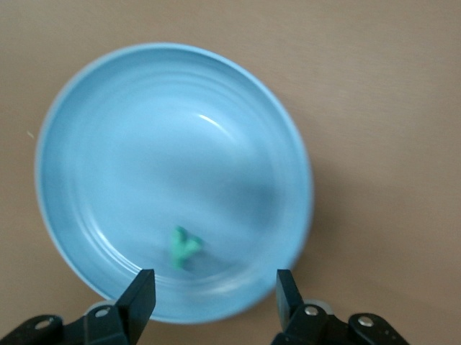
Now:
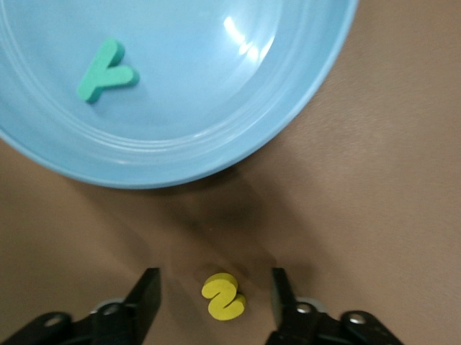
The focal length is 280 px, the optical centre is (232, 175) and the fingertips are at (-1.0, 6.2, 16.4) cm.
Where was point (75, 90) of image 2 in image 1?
[168, 264]
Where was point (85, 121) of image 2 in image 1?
[183, 279]
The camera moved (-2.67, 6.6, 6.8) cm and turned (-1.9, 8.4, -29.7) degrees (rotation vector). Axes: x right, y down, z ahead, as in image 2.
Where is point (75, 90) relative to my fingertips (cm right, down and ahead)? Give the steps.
Match in image 1: (168, 264)
Lens distortion: small
With the camera's turn undone = (168, 264) rotated by (1.9, -8.4, 29.7) degrees = (90, 203)
Shift in y = 203 - 90 = 113 px
Pixels from centre = 203 - 175 = 28 px
Depth = (focal length * move down - pixels from centre * move ahead) / shift = (280 * 6.6 - 28 * 6.8) / 113 = (1848 - 190.4) / 113 = 1657.6 / 113 = 14.7 cm
Right of the camera = (x - centre x) * depth / focal length = (75 - 232) * 14.7 / 280 = -8.2 cm
Down from the camera = (y - centre y) * depth / focal length = (90 - 175) * 14.7 / 280 = -4.5 cm
Offset = (right, down, depth) - fingertips = (-8.2, -4.5, 14.7) - (-1.0, 6.2, 16.4) = (-7.2, -10.7, -1.7) cm
Would closing now pinch that exact spot? no
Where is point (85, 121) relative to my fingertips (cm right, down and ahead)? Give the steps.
Match in image 1: (183, 279)
Lens distortion: small
With the camera's turn undone = (183, 279) rotated by (1.9, -8.4, 29.7) degrees = (96, 224)
Shift in y = 224 - 121 = 103 px
Pixels from centre = 224 - 175 = 49 px
Depth = (focal length * move down - pixels from centre * move ahead) / shift = (280 * 6.6 - 49 * 6.8) / 103 = (1848 - 333.2) / 103 = 1514.8 / 103 = 14.7 cm
Right of the camera = (x - centre x) * depth / focal length = (85 - 232) * 14.7 / 280 = -7.7 cm
Down from the camera = (y - centre y) * depth / focal length = (121 - 175) * 14.7 / 280 = -2.8 cm
Offset = (right, down, depth) - fingertips = (-7.7, -2.8, 14.7) - (-1.0, 6.2, 16.4) = (-6.7, -9.0, -1.7) cm
Would closing now pinch that exact spot? no
